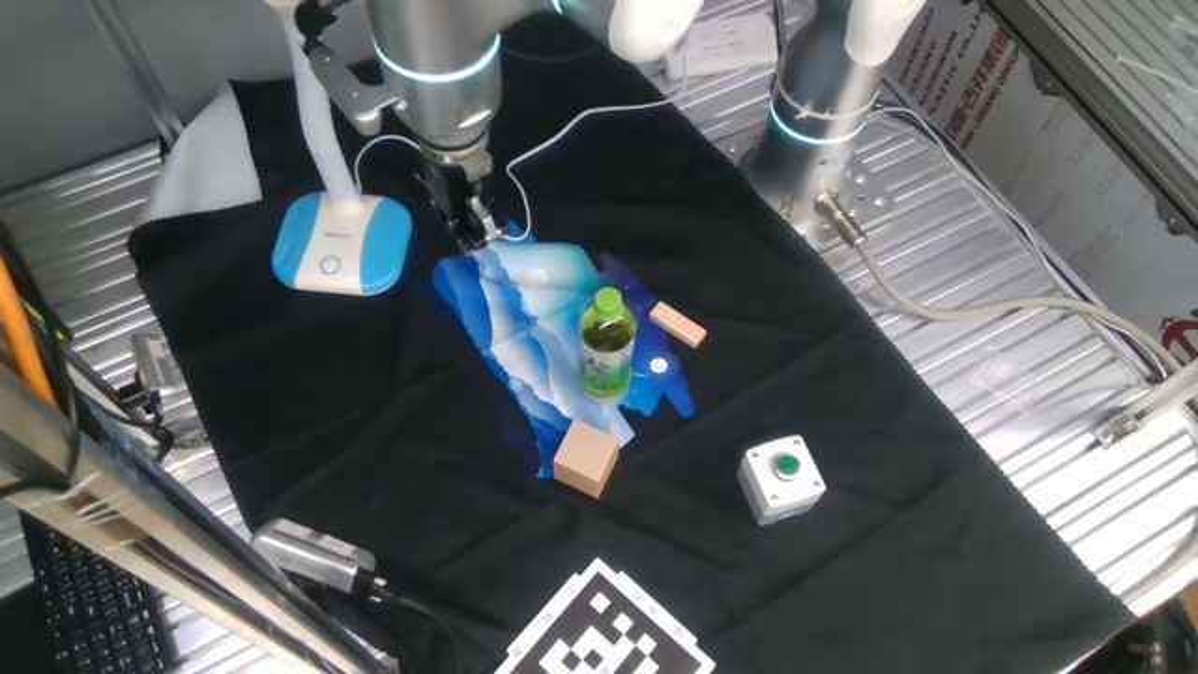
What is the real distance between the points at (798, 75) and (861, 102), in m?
0.085
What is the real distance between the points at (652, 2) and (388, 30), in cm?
19.7
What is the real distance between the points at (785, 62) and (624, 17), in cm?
48.3
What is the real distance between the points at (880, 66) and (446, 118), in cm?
54.8
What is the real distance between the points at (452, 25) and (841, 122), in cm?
58.9
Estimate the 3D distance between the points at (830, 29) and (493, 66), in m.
0.429
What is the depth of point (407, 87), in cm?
69.3
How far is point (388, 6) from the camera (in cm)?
61.9
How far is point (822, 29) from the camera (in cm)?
96.1
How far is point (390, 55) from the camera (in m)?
0.668
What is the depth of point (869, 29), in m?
0.915
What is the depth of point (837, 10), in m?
0.918
